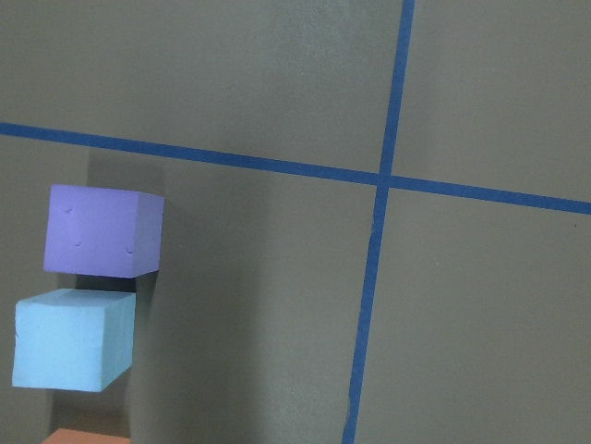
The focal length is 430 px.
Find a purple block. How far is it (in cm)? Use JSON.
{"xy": [103, 230], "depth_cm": 29.7}
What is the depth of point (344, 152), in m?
0.360
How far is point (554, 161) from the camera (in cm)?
36.2
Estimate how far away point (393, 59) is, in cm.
36.2
